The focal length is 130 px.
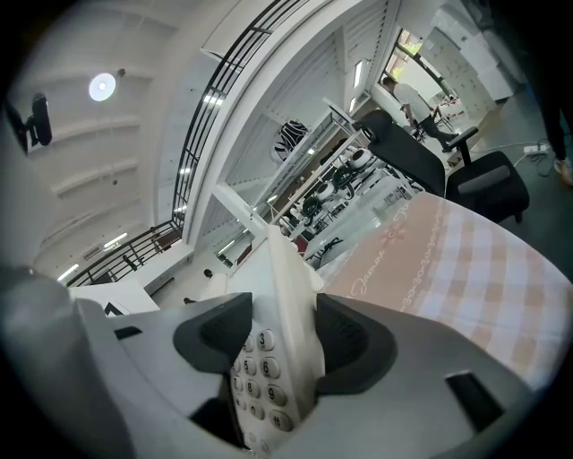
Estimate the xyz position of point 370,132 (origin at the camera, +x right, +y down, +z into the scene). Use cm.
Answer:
(44.5, -50.5, 55.6)

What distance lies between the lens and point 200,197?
2451mm

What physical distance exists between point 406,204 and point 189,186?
3763mm

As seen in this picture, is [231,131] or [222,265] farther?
[222,265]

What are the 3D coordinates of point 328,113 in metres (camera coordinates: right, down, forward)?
(0.499, -1.343, 1.268)

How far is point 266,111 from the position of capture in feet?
5.728

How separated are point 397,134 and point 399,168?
314 mm

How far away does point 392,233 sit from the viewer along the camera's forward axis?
387 millimetres

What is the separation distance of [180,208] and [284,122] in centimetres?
350.1

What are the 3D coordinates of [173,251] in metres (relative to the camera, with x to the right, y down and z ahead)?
(-3.180, 0.661, 3.168)

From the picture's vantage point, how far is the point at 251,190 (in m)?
3.922

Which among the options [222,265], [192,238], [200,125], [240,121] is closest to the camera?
[240,121]

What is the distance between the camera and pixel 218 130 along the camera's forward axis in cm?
159.7

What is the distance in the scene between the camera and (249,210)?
228.7 cm

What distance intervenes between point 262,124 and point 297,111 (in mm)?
903

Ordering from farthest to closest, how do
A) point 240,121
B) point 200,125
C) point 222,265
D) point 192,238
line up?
point 222,265 → point 192,238 → point 200,125 → point 240,121

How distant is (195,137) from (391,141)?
3.111 m

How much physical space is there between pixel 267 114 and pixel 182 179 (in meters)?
2.509

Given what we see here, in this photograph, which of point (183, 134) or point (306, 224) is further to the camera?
point (183, 134)

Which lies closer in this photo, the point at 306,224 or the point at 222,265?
the point at 306,224

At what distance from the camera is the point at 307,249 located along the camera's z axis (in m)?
2.523

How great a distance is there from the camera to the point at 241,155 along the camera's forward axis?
2.524 m

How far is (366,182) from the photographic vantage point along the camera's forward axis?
1.981 meters
